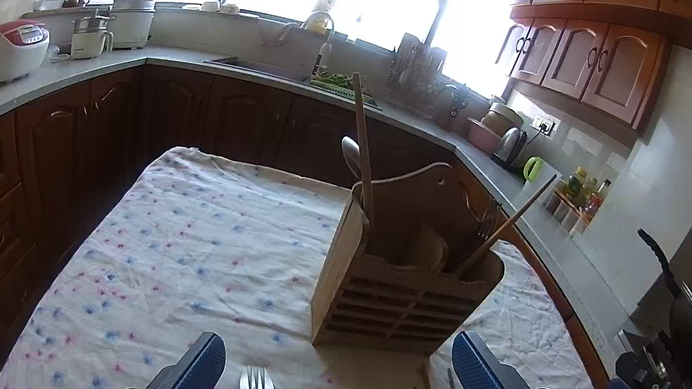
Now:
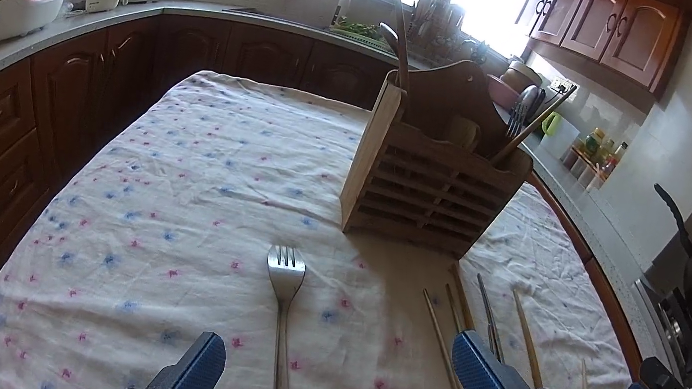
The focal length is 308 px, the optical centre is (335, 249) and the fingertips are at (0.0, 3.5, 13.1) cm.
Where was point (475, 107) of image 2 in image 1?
[447, 211]
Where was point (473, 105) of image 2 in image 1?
[443, 209]
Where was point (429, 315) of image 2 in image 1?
out of view
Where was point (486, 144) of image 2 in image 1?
[457, 245]
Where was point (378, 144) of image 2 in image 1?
[342, 272]
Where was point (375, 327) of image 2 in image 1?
out of view
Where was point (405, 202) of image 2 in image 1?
[372, 320]
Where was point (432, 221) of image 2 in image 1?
[400, 331]
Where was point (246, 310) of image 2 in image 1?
out of view
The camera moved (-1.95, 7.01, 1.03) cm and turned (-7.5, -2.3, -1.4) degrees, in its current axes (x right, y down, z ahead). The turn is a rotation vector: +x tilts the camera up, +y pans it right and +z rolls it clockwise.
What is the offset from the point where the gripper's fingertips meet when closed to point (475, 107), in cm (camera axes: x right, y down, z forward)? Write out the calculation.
Match in image 1: (447, 211)
Lens distortion: too large to triangulate
Depth ~ 25.3 cm
Right of the camera ~ 13.7 cm
Down from the camera ~ -13.8 cm
From the fingertips = (right, down, depth) - fingertips = (13.7, -13.8, 25.3) - (0.0, 3.5, 13.1) = (13.7, -17.3, 12.2) cm
Between the fingers? no
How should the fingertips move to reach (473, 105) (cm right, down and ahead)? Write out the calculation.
Match in image 1: (443, 209)
Lens distortion: too large to triangulate
Depth ~ 25.2 cm
Right of the camera ~ 13.3 cm
Down from the camera ~ -13.9 cm
From the fingertips = (right, down, depth) - fingertips = (13.3, -13.9, 25.2) - (0.0, 3.5, 13.1) = (13.3, -17.4, 12.1) cm
Between the fingers? no
